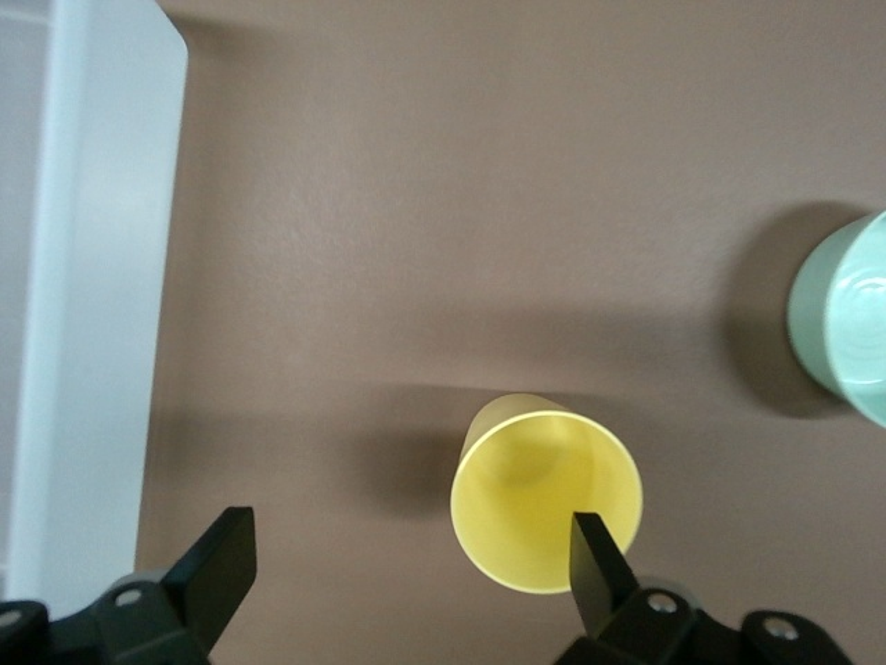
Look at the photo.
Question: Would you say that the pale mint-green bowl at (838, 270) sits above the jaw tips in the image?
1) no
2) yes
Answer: 2

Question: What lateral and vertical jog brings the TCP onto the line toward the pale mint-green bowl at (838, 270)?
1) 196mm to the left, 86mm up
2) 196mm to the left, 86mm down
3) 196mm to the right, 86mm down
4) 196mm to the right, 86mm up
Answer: 4

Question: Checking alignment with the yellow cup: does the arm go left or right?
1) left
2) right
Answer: 2

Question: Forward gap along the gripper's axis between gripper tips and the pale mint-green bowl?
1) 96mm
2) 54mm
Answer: 1

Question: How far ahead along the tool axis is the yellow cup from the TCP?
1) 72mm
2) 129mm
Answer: 2

